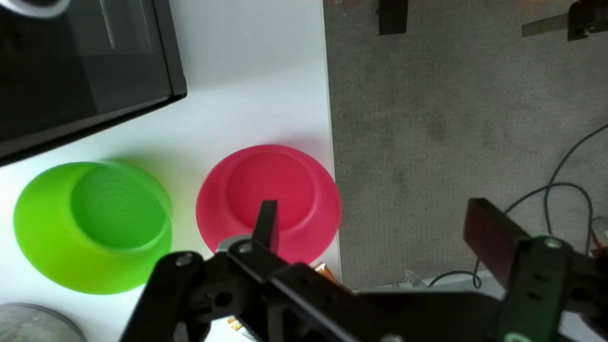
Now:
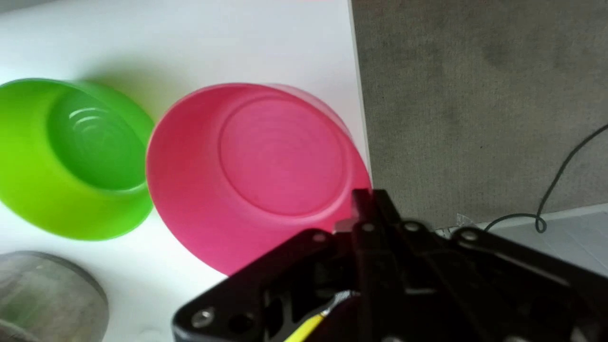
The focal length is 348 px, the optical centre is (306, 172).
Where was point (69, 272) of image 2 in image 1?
[62, 324]
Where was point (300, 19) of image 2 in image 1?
[294, 129]
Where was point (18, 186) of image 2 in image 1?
[38, 245]
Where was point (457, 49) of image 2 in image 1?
[405, 125]
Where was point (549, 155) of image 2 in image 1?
hidden
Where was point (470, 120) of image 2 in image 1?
[416, 185]
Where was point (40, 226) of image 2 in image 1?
[53, 281]
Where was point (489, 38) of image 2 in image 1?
[431, 118]
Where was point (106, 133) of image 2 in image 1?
[123, 202]
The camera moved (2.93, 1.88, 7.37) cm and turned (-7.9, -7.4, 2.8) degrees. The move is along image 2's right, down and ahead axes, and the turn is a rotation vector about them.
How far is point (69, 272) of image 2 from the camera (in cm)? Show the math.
Match in image 1: (62, 324)
Lens distortion: small
Corrected for the turn = (62, 324) rotated by (7.9, 7.4, -2.8) degrees = (139, 270)
Disparity in x = 139 - 69 = 70 px
Pixels from centre = 139 - 306 = -167 px
Depth = (focal length * move right - pixels from centre * move ahead) / disparity = (348 * 2.93 - (-167) * 7.37) / 70 = (1019.64 - (-1230.79)) / 70 = 2250.43 / 70 = 32.1 cm
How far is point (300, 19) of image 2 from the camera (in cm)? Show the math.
Match in image 1: (294, 129)
Lens distortion: small
Corrected for the turn = (294, 129) rotated by (7.9, 7.4, -2.8) degrees = (336, 78)
Disparity in y = 78 - 19 = 59 px
Pixels from centre = 78 - 172 = -94 px
Depth = (focal length * move down - pixels from centre * move ahead) / disparity = (348 * 1.88 - (-94) * 7.37) / 59 = (654.24 - (-692.78)) / 59 = 1347.02 / 59 = 22.8 cm
